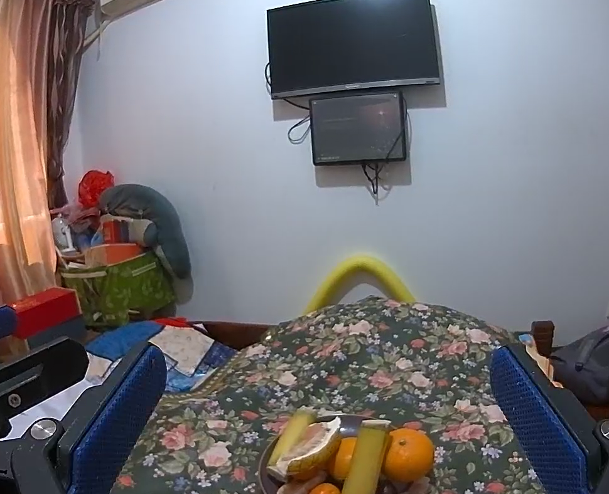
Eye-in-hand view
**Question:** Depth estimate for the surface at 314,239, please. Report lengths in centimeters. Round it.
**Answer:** 175 cm

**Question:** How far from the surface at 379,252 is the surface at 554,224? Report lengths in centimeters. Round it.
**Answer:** 79 cm

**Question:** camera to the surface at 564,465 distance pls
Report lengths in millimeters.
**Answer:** 67 mm

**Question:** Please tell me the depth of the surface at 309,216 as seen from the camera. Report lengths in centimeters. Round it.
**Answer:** 174 cm

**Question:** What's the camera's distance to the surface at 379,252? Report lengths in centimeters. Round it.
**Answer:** 168 cm

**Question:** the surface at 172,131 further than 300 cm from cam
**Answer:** no

